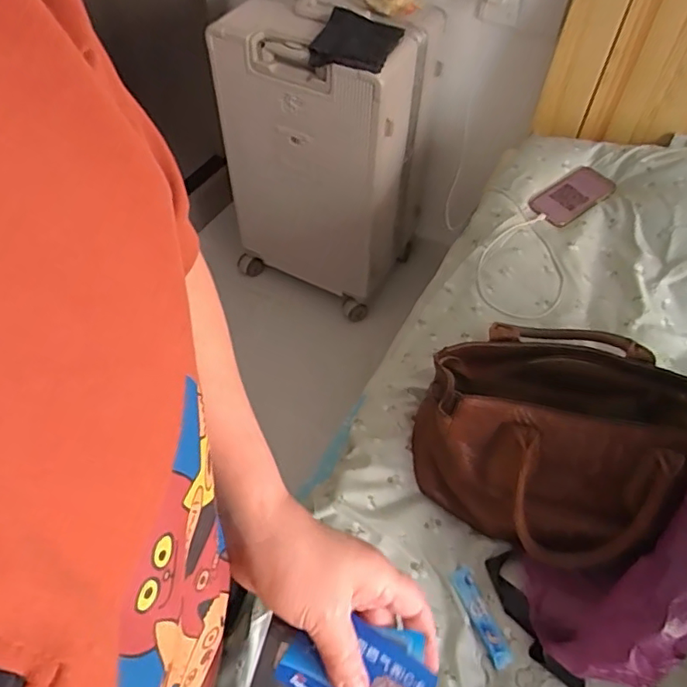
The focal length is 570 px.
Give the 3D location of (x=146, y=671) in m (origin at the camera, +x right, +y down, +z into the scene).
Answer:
(-0.067, 0.112, 0.193)

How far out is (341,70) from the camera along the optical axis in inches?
42.47

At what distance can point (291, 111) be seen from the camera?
1191mm

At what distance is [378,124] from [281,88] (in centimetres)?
21.7

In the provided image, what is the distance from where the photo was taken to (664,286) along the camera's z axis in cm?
95.7

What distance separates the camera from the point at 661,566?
549mm

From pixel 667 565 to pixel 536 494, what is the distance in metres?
0.15

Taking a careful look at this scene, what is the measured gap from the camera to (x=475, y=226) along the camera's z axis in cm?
107.1

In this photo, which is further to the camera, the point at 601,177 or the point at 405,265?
the point at 405,265

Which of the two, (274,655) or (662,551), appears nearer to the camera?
(274,655)

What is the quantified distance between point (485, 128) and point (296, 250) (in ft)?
1.93

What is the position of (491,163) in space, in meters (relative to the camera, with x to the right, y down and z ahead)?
(0.403, -0.489, 1.534)

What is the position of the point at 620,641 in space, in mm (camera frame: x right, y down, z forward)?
(263, 283, 537)

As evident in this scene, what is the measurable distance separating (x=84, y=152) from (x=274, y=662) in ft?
0.98

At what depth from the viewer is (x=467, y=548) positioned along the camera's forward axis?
2.244 feet

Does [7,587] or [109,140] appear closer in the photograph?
[7,587]

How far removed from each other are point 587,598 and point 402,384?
0.34 meters

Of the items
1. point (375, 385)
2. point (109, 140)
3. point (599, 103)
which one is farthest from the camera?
point (599, 103)

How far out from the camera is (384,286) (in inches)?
69.92

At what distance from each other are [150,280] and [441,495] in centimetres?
59.1

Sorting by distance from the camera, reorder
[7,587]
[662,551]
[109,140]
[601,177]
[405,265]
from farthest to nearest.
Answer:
[405,265], [601,177], [662,551], [109,140], [7,587]

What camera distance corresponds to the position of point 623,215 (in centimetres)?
106.4

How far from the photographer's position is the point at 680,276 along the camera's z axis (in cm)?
96.3
